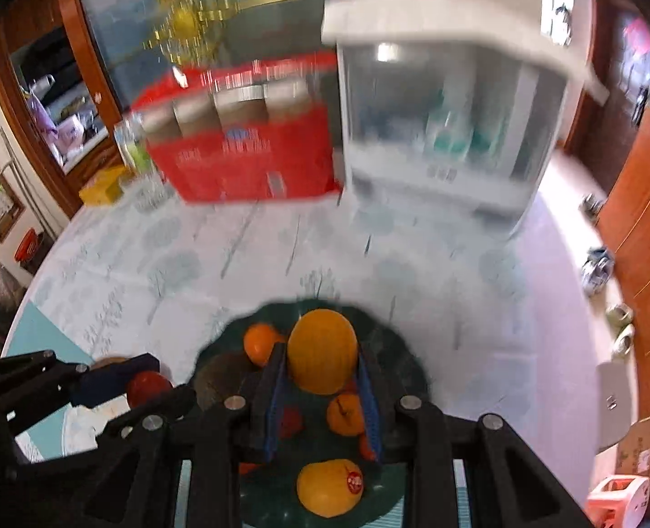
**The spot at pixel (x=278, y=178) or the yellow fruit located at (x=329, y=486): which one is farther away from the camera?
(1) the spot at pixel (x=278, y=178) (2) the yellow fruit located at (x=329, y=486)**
1

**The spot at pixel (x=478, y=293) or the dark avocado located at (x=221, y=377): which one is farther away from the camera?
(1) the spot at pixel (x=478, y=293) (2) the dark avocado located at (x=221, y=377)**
1

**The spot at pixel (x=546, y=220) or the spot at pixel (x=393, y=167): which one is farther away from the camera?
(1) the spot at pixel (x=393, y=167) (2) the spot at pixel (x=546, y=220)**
2

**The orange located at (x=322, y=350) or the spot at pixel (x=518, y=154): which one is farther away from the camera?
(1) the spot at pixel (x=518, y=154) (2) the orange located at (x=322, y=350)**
1

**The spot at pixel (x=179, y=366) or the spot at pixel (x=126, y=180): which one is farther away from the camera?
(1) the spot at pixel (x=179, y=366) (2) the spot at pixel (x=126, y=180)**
2

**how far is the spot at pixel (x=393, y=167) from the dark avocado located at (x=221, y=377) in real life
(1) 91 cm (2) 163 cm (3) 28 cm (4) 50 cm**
3

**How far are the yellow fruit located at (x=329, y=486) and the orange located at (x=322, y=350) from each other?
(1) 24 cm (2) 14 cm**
2

